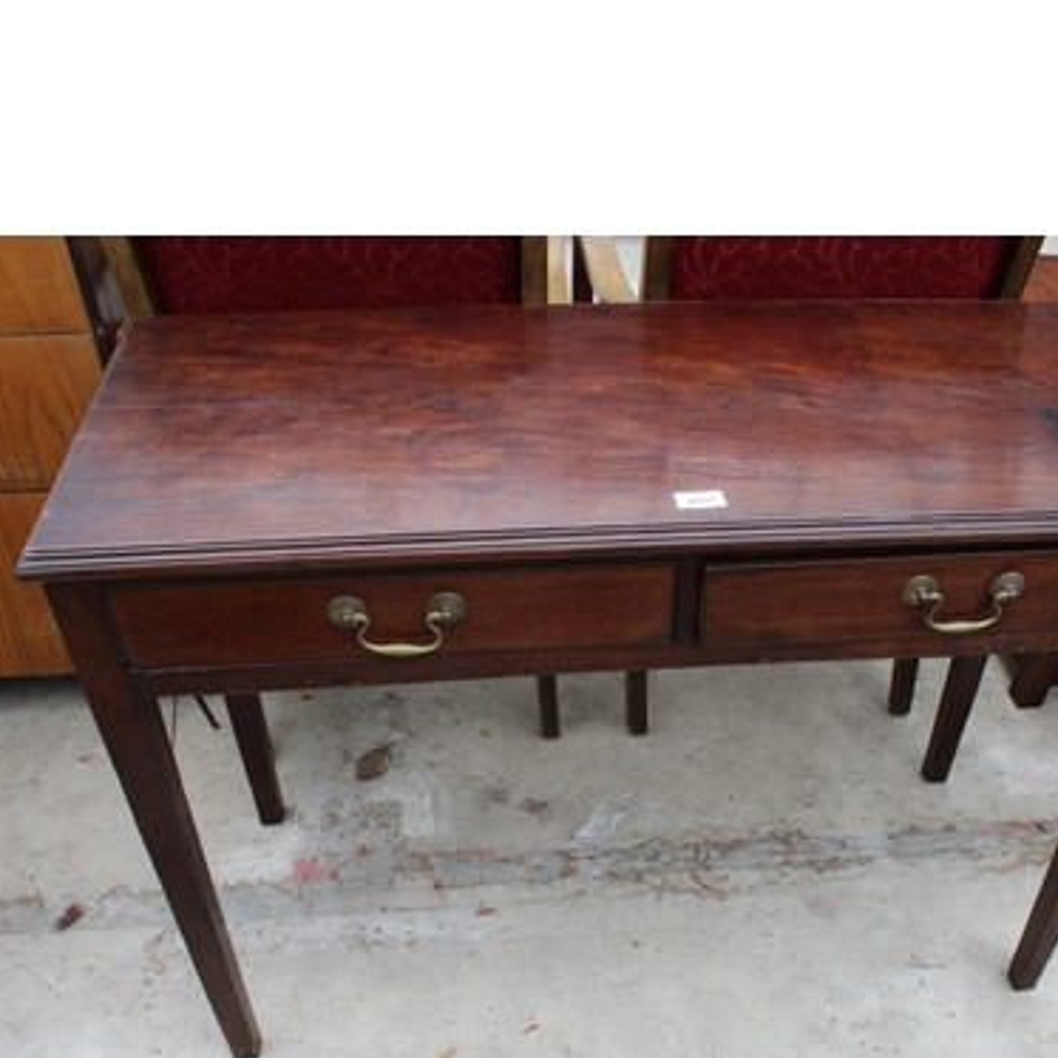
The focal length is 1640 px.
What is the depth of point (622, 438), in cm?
155.6
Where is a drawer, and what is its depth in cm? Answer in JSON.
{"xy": [392, 614], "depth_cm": 146.2}
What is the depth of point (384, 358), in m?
1.650
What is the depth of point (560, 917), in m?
2.058
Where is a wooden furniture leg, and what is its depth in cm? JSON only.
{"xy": [157, 806], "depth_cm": 157.2}
